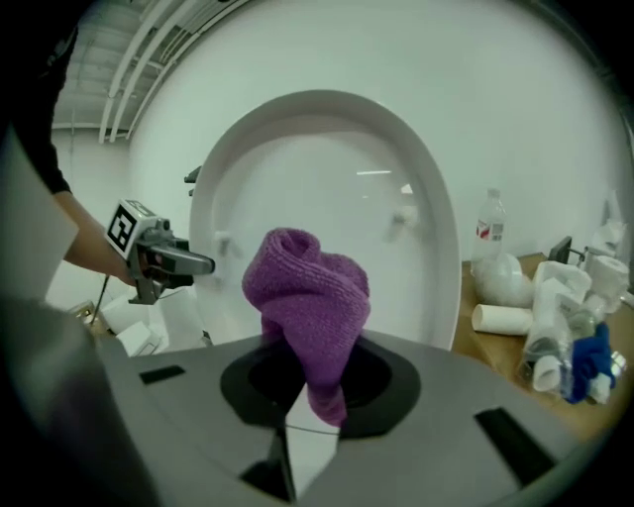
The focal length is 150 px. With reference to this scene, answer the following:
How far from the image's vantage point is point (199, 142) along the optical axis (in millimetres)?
512

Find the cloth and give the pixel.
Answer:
(307, 296)

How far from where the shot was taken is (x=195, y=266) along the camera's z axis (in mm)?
178

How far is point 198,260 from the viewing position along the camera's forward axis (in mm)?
179

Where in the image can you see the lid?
(326, 167)
